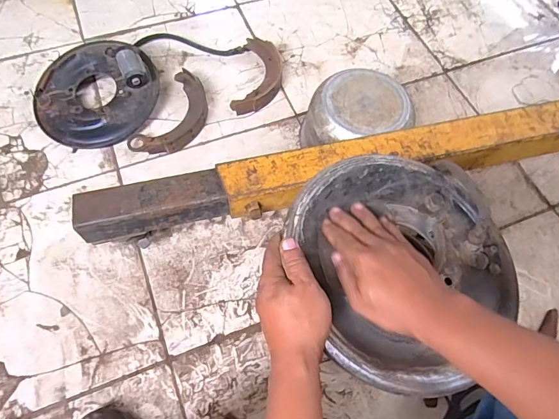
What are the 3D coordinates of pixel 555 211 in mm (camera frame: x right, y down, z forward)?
(567, 3, 843)

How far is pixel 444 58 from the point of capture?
1011mm

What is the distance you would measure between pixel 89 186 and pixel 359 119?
1.801 ft

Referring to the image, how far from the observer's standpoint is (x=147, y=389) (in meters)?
0.66

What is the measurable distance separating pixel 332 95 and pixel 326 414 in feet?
1.84

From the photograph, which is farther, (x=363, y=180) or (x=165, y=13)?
(x=165, y=13)

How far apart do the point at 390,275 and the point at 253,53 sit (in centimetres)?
76.0

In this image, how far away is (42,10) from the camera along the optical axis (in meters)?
1.02

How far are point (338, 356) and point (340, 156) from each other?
1.208ft

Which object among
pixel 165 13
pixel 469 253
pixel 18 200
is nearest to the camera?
pixel 469 253

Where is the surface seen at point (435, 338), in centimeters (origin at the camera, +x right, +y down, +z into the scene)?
(13.1, 10.9, 34.4)

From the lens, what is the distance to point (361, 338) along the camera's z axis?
42.9 cm

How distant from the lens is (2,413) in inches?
24.95

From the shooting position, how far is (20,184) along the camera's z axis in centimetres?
81.7

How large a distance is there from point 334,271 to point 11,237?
2.147 feet

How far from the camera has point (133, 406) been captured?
0.64 meters

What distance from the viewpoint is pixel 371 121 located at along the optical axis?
0.76 metres

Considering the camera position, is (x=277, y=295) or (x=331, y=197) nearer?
(x=277, y=295)

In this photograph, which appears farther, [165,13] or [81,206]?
[165,13]

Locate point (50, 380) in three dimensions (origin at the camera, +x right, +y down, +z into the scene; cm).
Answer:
(-37.0, 27.8, 65.8)

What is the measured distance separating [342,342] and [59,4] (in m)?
1.11

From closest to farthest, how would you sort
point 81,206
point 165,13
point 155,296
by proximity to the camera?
point 81,206
point 155,296
point 165,13

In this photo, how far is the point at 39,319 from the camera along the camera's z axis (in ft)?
2.29
